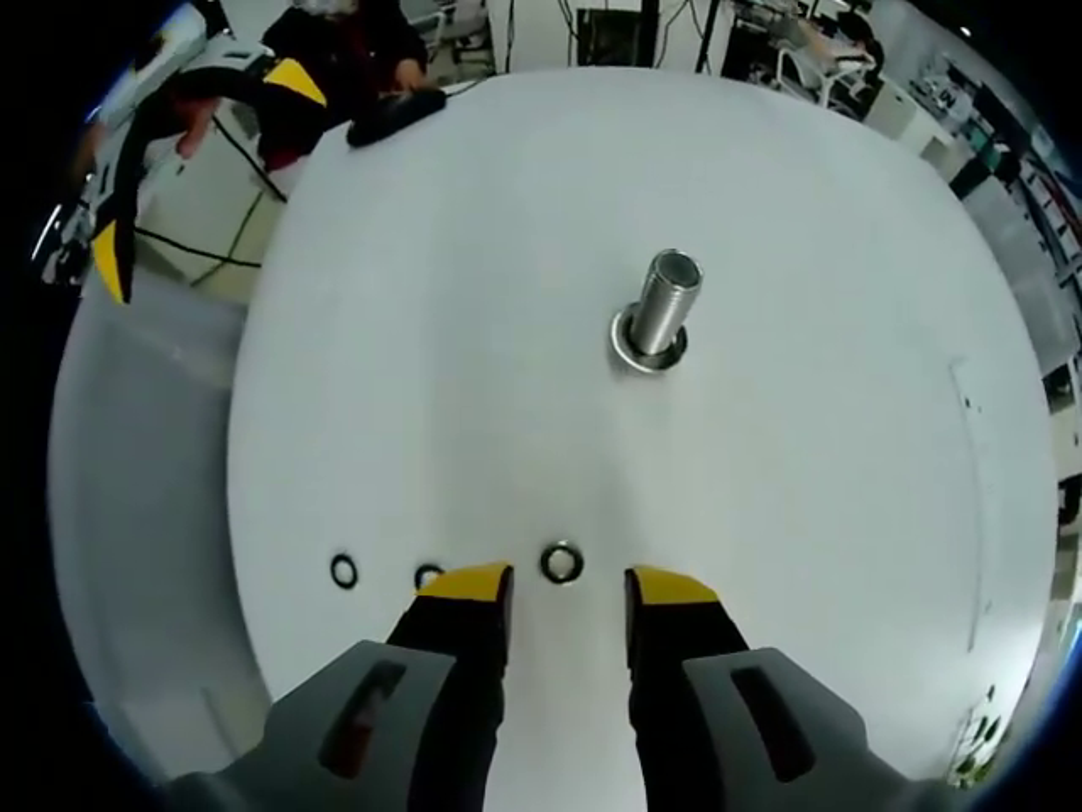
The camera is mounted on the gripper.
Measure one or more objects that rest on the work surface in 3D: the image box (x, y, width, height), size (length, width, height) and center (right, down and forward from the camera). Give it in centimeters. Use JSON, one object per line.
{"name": "silver metal bolt", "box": [610, 249, 93, 125], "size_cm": [3.3, 2.3, 6.6], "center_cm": [4.5, -3.3, 13.8]}

